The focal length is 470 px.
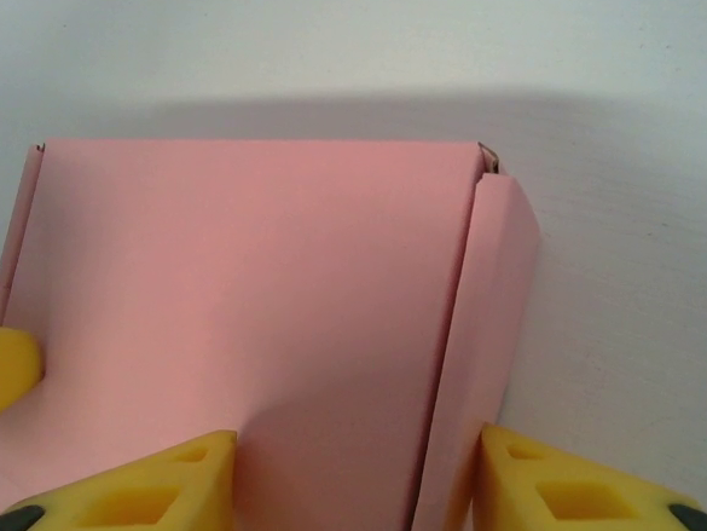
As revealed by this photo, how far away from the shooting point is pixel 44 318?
0.13 metres

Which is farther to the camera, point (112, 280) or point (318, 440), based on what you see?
point (112, 280)

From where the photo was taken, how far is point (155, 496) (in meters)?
0.07

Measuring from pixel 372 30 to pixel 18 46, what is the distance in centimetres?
24.0

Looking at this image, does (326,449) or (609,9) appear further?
(609,9)

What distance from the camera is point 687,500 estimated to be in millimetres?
66

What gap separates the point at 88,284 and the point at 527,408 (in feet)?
0.37

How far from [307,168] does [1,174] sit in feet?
0.80

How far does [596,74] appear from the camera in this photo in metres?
0.11

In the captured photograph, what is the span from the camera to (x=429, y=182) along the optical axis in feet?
0.27

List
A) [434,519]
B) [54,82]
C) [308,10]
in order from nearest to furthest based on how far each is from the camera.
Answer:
[434,519]
[308,10]
[54,82]

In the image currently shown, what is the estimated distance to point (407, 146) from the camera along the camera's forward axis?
3.33 inches

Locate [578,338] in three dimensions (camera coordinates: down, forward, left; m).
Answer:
(0.015, 0.099, -0.047)

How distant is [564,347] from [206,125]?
140 millimetres

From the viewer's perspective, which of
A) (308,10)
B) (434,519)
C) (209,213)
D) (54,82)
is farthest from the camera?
(54,82)

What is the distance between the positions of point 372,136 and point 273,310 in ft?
0.21

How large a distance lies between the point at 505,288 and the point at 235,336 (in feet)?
0.18

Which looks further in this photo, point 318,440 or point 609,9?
point 609,9

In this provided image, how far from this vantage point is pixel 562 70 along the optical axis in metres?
0.11

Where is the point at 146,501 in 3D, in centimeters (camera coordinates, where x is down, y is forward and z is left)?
(3.6, 7.1, 3.1)

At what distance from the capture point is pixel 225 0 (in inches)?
7.00

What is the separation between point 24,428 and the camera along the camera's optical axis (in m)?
0.13

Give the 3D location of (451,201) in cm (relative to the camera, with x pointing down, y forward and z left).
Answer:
(-1.1, 7.9, -1.6)
